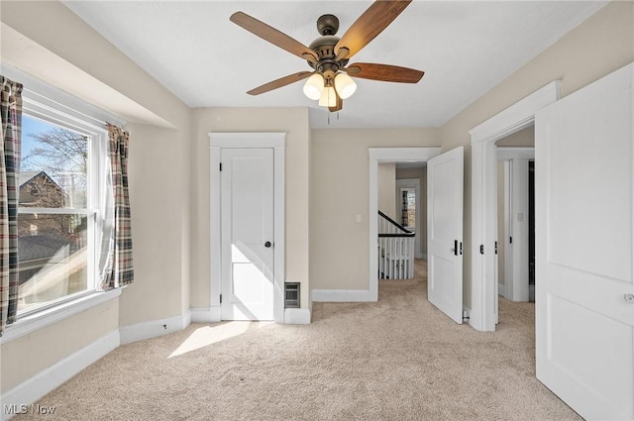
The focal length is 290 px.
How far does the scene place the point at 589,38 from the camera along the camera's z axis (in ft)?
5.98

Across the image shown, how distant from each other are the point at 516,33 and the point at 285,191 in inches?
94.2

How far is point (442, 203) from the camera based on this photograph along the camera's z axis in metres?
3.70

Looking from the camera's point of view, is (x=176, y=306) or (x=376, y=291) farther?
(x=376, y=291)

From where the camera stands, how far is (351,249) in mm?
4258

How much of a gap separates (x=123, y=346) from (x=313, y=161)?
304cm

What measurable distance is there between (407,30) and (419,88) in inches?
39.3

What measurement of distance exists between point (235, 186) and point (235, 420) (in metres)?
2.26

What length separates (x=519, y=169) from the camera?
4.13 m

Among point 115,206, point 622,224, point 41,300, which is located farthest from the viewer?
point 115,206

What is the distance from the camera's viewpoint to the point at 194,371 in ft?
7.59

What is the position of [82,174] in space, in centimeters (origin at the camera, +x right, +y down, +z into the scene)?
(-201, -31, 252)

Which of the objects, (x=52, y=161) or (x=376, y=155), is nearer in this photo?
(x=52, y=161)

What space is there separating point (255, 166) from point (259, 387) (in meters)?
2.19

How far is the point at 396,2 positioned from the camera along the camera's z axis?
1.17 m

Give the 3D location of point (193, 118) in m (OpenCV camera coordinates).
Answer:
(-1.42, -1.06, 3.38)

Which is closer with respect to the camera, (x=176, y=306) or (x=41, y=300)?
(x=41, y=300)

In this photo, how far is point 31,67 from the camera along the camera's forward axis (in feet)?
5.95

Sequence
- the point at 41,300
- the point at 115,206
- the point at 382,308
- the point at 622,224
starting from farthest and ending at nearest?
the point at 382,308, the point at 115,206, the point at 41,300, the point at 622,224

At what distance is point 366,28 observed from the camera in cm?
135

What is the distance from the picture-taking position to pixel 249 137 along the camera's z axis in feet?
10.9

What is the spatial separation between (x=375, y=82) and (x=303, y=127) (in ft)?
3.19

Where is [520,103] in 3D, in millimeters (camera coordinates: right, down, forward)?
(1681, -883, 2420)
